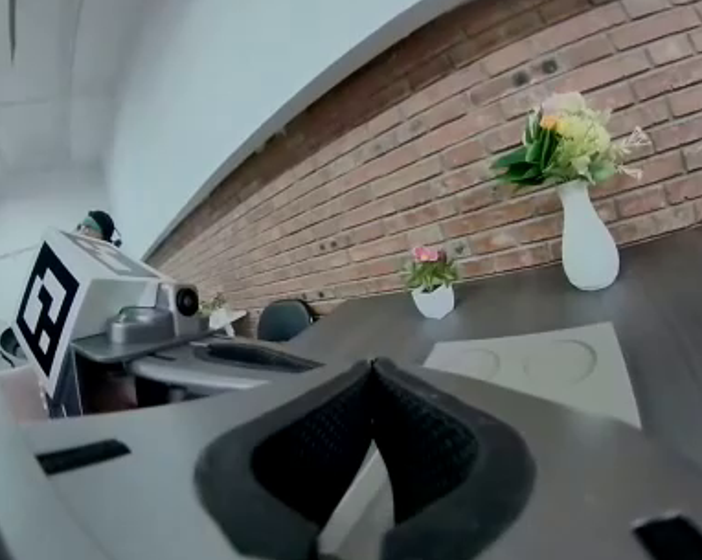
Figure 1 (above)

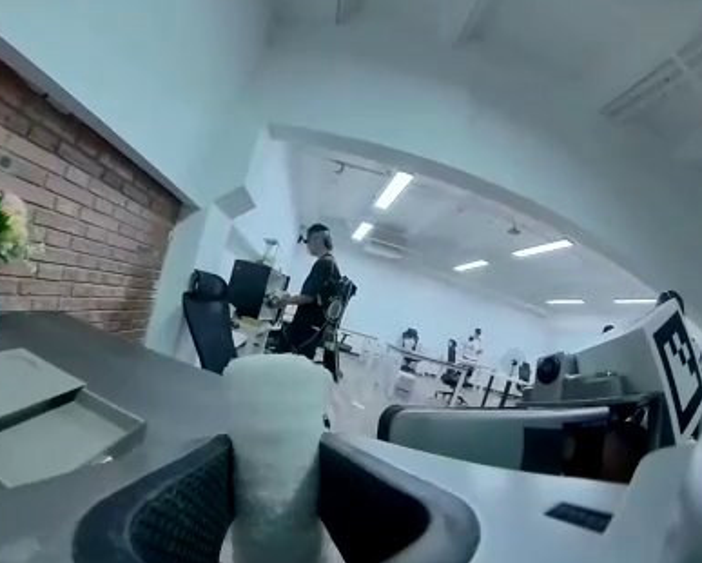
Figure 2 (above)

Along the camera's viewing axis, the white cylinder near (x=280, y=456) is 7.7 centimetres out.
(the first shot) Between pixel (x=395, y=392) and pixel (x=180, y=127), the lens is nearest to pixel (x=395, y=392).
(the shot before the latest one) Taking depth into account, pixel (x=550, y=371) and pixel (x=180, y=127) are 163.1 centimetres apart.
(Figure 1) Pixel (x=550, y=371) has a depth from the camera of 25.5 centimetres.
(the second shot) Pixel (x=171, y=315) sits 133.4 centimetres from the camera.
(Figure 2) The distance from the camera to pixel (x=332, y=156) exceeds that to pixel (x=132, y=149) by 282.0 centimetres.
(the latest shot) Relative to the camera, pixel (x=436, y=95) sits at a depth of 182.1 centimetres.
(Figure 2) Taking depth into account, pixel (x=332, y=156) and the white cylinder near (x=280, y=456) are 389.3 centimetres apart.
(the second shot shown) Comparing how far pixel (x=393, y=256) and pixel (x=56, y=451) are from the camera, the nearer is pixel (x=56, y=451).
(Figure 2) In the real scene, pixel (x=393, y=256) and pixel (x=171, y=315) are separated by 438.8 centimetres, point to point.
